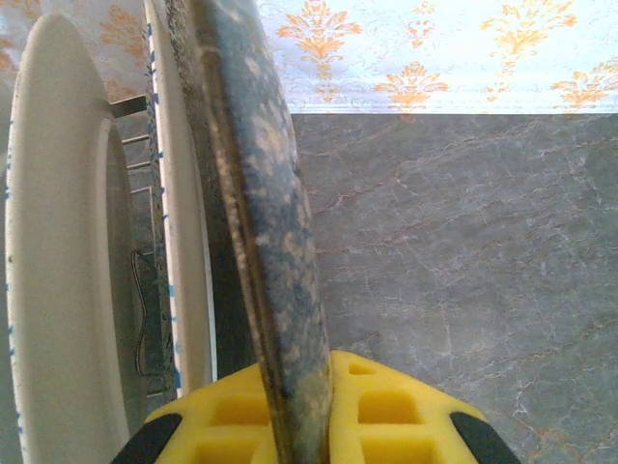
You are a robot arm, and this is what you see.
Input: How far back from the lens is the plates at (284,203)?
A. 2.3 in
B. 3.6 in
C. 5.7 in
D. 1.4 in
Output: A
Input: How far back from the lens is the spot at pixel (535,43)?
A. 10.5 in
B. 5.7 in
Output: A
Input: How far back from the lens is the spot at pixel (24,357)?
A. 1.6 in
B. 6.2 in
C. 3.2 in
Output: C
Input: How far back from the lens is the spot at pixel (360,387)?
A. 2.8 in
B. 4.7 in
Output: A
